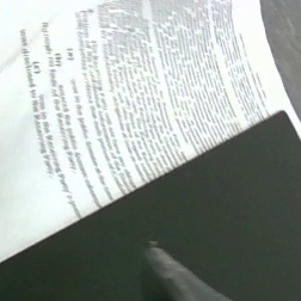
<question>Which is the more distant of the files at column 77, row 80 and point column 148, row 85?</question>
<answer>point column 148, row 85</answer>
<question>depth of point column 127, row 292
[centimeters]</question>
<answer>approximately 20.8 centimeters</answer>
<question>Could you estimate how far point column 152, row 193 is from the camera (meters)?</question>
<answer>approximately 0.245 meters</answer>
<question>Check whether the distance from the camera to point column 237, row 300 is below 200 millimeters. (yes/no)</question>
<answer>no</answer>
